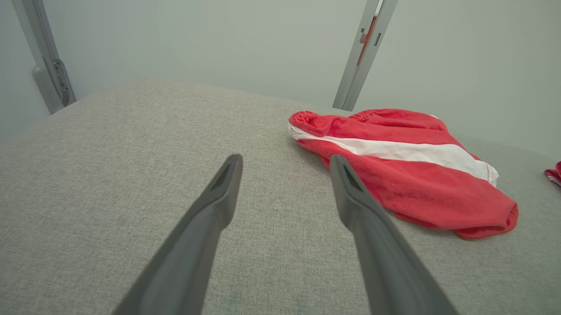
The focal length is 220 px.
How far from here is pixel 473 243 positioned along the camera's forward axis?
9.00 inches

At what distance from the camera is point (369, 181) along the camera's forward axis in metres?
0.239

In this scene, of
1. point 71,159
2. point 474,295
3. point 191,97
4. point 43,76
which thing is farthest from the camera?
point 43,76

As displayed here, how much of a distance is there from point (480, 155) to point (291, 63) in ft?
1.747

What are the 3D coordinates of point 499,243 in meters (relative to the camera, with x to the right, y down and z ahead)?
(0.241, 0.095, 0.235)

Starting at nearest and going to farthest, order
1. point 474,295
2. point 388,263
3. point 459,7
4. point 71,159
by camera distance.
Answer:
point 388,263, point 474,295, point 71,159, point 459,7

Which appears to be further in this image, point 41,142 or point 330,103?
point 330,103

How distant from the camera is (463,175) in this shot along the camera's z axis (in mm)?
249

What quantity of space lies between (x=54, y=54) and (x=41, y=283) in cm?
93.8

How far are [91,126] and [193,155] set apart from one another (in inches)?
5.86

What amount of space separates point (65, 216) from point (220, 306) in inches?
5.97

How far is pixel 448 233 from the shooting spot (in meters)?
0.232

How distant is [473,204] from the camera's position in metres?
0.223

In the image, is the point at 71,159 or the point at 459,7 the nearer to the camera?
the point at 71,159

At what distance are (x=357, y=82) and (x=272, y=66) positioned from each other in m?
0.282

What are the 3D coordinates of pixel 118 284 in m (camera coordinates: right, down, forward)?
(-0.114, 0.090, 0.153)

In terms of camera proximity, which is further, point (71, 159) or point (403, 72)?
point (403, 72)

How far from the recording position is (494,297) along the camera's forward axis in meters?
0.190

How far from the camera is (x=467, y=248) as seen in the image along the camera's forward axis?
0.223 meters

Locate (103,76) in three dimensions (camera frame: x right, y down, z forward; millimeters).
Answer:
(-630, -289, 750)

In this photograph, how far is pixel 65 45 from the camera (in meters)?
0.690

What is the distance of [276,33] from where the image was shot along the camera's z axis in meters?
0.638

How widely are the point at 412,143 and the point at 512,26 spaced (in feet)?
2.285
